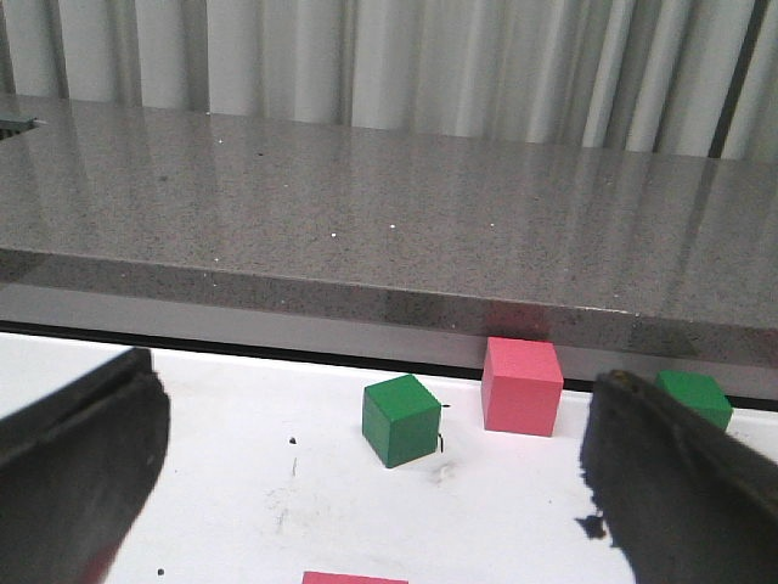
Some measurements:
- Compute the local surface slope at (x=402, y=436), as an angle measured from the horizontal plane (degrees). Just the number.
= 89
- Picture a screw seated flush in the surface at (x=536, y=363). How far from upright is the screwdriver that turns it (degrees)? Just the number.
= 1
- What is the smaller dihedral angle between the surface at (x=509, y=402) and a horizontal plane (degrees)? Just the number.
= 90
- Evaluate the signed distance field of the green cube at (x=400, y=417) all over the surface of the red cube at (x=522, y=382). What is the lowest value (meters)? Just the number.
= 0.055
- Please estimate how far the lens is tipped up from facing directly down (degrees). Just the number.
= 61
